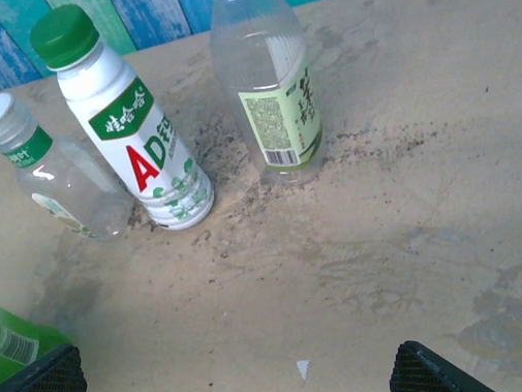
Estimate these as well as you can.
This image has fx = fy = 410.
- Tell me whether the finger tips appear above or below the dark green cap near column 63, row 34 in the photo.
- Below
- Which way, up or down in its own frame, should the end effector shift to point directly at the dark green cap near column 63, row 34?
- Up
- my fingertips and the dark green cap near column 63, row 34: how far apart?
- Approx. 233 mm
